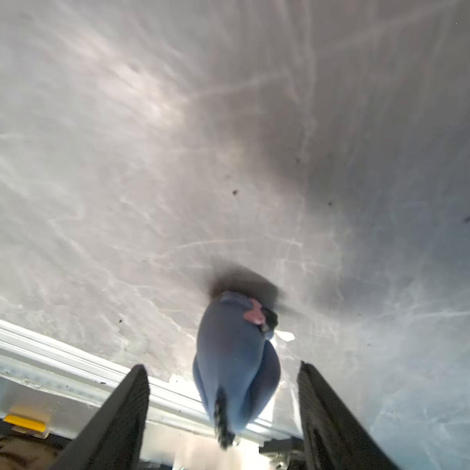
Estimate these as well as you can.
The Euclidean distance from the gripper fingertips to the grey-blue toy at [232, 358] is 0.5in.
